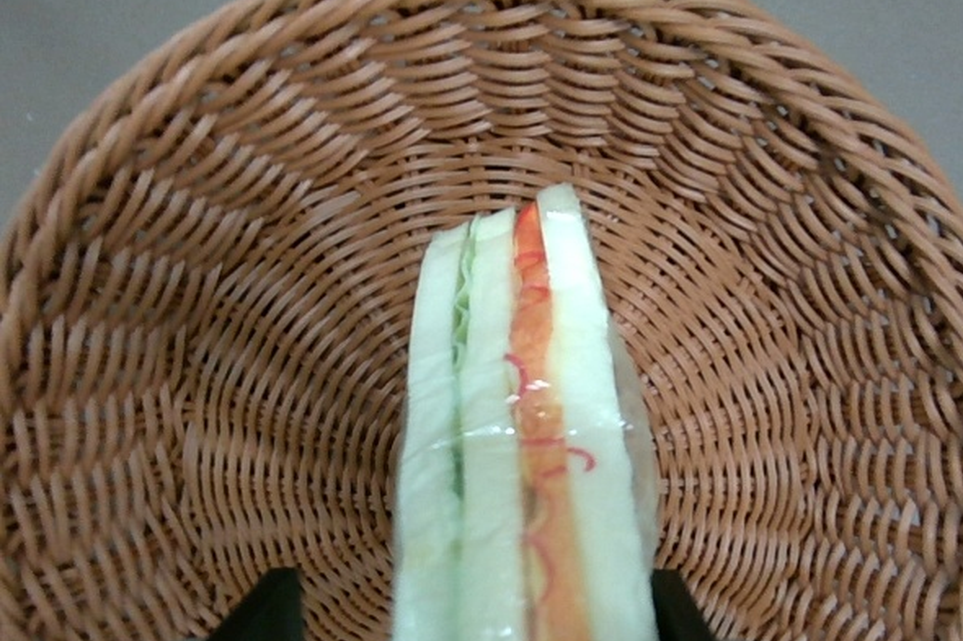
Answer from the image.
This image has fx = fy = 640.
From the tips of the fingers, how far is it to the sandwich at (x=523, y=521)?
A) 5 in
B) 1 in
C) 3 in
D) 2 in
D
Say how far the tool tip is from the basket at (x=196, y=309). Use inches. A rough figure will do.
5 in.
